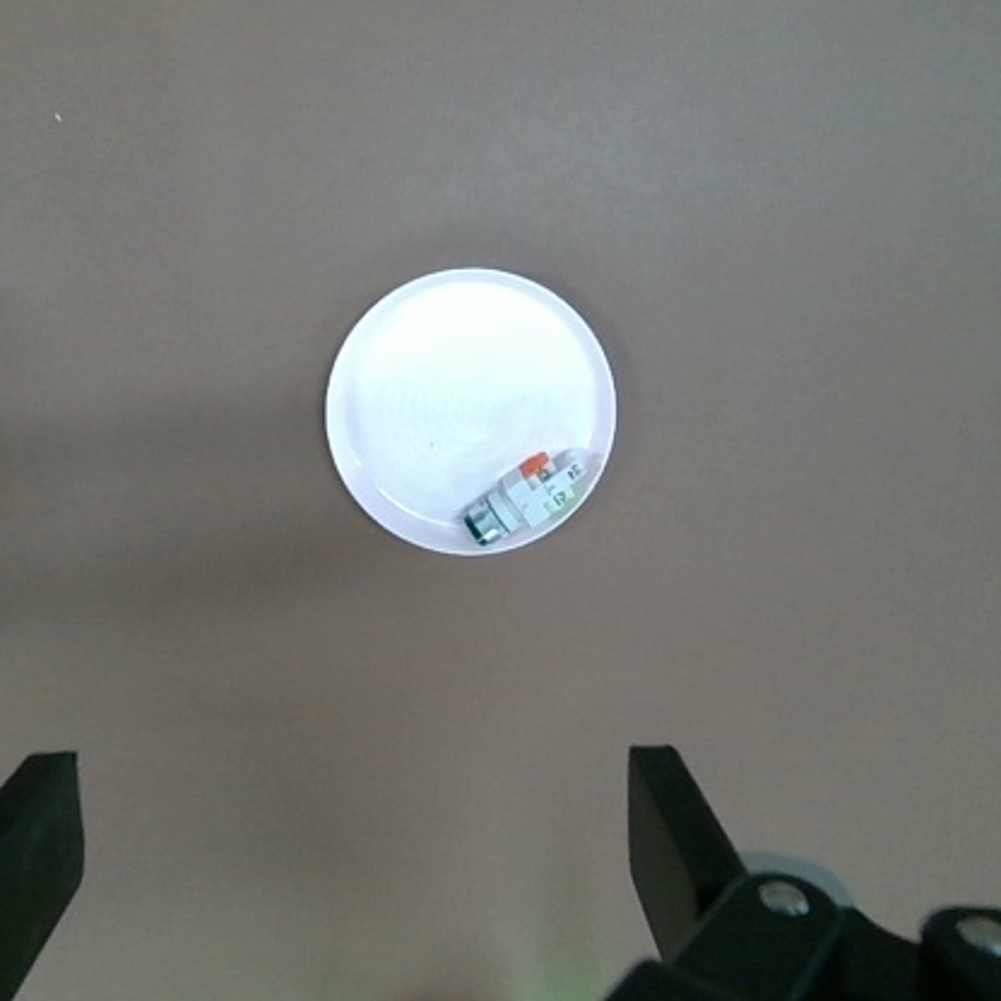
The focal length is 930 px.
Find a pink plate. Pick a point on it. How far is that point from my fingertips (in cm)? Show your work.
Where the fingertips would meet: pixel (355, 766), depth ≈ 16.4 cm
Pink plate: pixel (446, 391), depth ≈ 60.6 cm
Forward = object depth − fingertip depth = 60.6 − 16.4 = 44.2 cm
Right of the fingertips ≈ 3.0 cm
Down from the fingertips ≈ -8.3 cm
Distance = √(forward² + right² + down²) = √(44.2² + 3.0² + (-8.3)²) = 45.1 cm
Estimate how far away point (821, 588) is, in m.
0.625
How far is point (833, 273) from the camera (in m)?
0.591
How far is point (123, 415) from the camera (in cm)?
61.6
